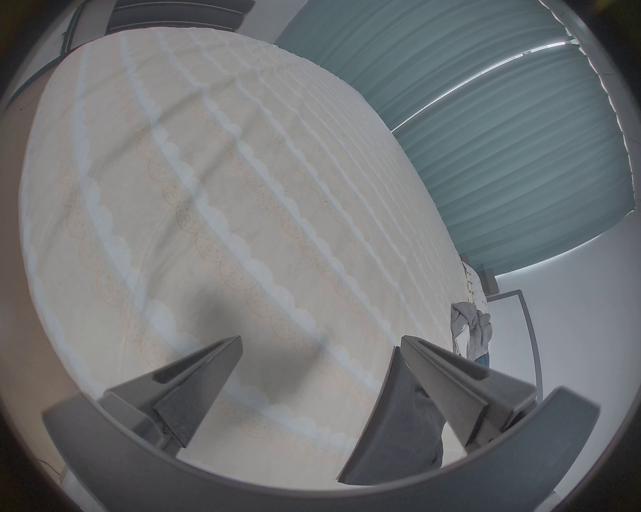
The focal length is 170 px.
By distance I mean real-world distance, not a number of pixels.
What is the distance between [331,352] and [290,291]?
2.93 inches

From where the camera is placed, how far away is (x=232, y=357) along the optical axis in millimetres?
78

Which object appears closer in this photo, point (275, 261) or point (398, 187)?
point (275, 261)

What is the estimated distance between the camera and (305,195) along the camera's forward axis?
8.09 inches

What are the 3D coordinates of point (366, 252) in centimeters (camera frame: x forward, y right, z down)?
(25.0, 6.9, -0.5)

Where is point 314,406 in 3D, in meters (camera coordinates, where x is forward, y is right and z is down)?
(0.125, -0.005, 0.136)

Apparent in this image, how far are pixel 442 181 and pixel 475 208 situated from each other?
1.239 feet

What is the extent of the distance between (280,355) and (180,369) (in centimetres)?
9.0

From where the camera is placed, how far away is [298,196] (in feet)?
0.643

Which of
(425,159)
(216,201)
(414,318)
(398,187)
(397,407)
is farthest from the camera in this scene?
(425,159)

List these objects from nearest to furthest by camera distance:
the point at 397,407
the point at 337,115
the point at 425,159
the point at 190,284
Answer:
1. the point at 190,284
2. the point at 397,407
3. the point at 337,115
4. the point at 425,159

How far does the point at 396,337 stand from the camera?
0.785 ft

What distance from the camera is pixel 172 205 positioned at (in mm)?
105

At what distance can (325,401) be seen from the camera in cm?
13.4

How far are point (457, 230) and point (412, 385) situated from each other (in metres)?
1.652

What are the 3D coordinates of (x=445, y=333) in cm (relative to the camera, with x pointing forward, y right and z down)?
(41.0, 36.6, 22.7)

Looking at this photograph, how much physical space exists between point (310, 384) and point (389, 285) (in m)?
0.193

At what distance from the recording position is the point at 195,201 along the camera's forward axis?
11.8 centimetres

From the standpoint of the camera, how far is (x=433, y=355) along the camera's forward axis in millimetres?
62

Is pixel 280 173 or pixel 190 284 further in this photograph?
pixel 280 173

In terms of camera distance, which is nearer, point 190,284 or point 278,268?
point 190,284

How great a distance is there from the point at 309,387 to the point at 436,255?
621 mm

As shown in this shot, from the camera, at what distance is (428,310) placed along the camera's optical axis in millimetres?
354
